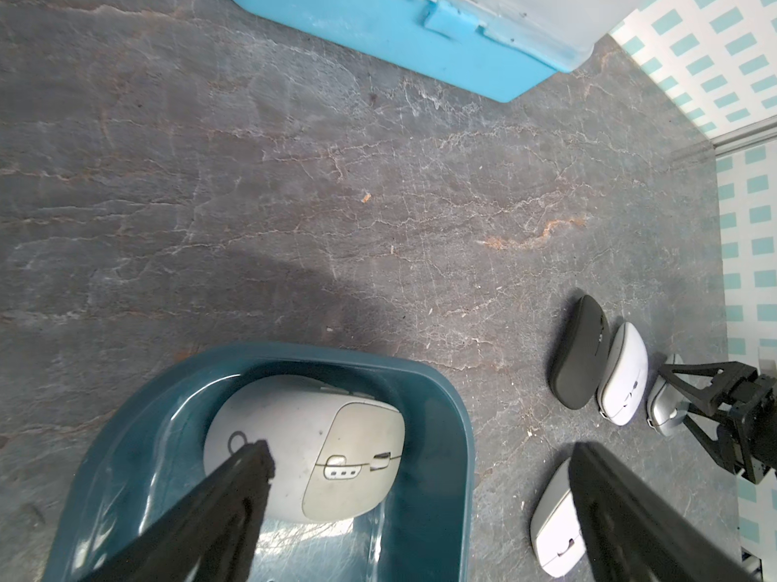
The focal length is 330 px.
the black mouse @ (x=579, y=365) left or right of hand	Right
sideways alignment to the white mouse @ (x=622, y=388)	Right by 0.22 m
the black mouse @ (x=579, y=365) distance along gripper axis	0.18 m
